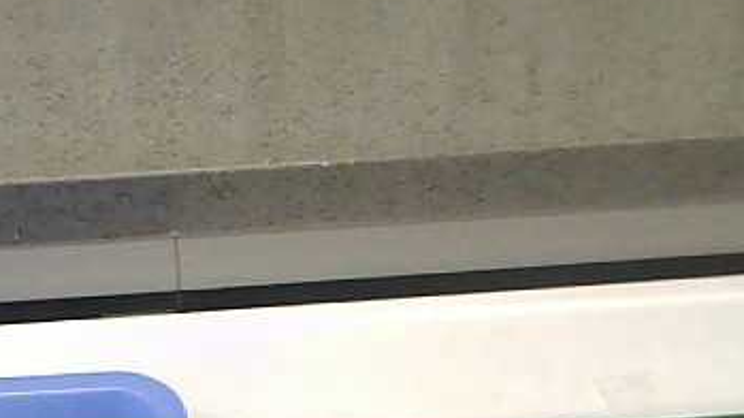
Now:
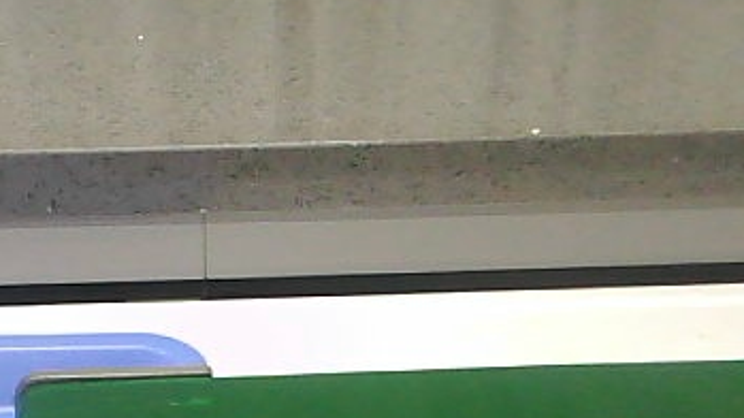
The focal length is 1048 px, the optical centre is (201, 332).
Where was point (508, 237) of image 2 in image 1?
[482, 243]
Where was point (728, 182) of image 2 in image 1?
[703, 187]
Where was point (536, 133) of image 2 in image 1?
[509, 146]
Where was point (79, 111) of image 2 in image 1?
[43, 127]
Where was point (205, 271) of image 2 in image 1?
[177, 284]
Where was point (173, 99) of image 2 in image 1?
[139, 108]
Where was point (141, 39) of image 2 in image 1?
[104, 26]
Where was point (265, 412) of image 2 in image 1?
out of view
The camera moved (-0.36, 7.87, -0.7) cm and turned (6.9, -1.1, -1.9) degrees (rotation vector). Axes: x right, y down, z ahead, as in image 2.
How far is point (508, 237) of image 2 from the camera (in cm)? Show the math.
Same point in image 1: (482, 243)
Lens distortion: small
Without the rotation = (482, 243) rotated by (-6.9, 1.1, 1.9) degrees = (504, 379)
Parallax in y = 379 - 237 = 142 px
Pixels from centre = 379 - 332 = 47 px
Depth = (focal length * move down - pixels from centre * move ahead) / parallax = (1048 * 7.87 - 47 * (-0.7)) / 142 = (8247.76 - (-32.9)) / 142 = 8280.66 / 142 = 58.3 cm
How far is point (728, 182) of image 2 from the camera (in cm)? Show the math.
Same point in image 1: (703, 187)
Lens distortion: small
Without the rotation = (703, 187) rotated by (-6.9, 1.1, 1.9) degrees = (726, 330)
Parallax in y = 330 - 182 = 148 px
Pixels from centre = 330 - 332 = -2 px
Depth = (focal length * move down - pixels from centre * move ahead) / parallax = (1048 * 7.87 - (-2) * (-0.7)) / 148 = (8247.76 - 1.4) / 148 = 8246.36 / 148 = 55.7 cm
